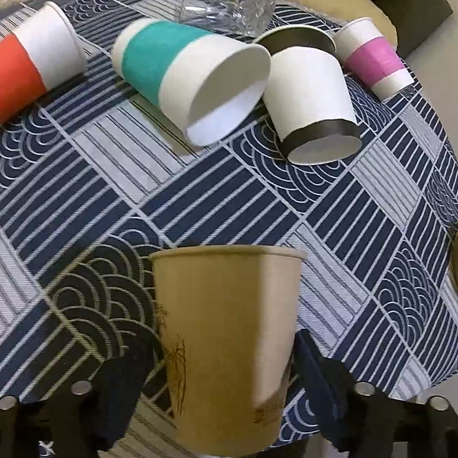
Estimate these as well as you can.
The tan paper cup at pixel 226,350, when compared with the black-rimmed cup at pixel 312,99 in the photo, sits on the left.
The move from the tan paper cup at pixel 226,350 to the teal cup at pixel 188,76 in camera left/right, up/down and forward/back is 18mm left, 122mm up and 19mm forward.
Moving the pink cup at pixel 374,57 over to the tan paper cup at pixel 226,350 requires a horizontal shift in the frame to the left.
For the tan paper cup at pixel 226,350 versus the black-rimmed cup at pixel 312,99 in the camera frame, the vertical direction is down.
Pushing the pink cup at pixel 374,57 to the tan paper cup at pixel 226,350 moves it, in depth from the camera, closer
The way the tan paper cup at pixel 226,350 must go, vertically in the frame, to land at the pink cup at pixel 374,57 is up.
